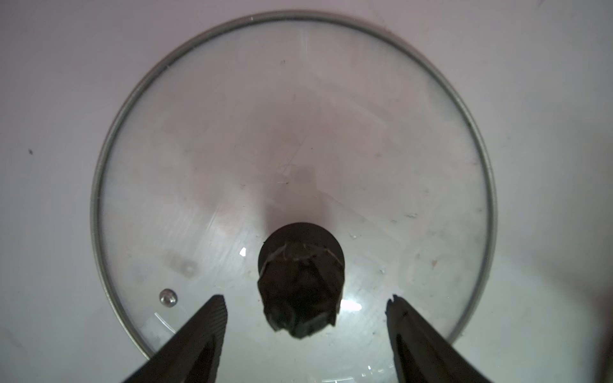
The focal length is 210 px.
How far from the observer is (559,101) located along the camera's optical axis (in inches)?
5.04

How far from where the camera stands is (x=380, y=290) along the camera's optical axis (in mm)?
144

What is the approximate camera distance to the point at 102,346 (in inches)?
5.91

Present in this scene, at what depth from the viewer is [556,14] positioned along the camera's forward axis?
0.396 feet

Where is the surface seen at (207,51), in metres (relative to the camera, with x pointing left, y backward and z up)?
(0.056, -0.120, 0.072)

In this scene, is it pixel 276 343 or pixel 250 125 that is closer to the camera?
pixel 250 125

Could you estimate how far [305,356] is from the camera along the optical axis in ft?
0.50

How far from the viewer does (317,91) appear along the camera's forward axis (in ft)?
0.41

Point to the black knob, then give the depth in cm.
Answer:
(300, 278), 8.6 cm

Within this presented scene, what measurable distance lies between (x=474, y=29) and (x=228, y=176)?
162 millimetres

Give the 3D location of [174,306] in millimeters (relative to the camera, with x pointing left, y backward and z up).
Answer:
(89, -143, -73)

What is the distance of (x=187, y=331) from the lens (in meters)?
0.07

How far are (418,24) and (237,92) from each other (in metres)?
0.11

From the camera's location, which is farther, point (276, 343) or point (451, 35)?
point (276, 343)

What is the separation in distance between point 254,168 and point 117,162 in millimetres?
82

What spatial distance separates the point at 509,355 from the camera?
0.505 feet

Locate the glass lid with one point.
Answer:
(299, 133)

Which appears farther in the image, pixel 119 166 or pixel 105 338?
pixel 105 338

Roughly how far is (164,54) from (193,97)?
1.02 inches
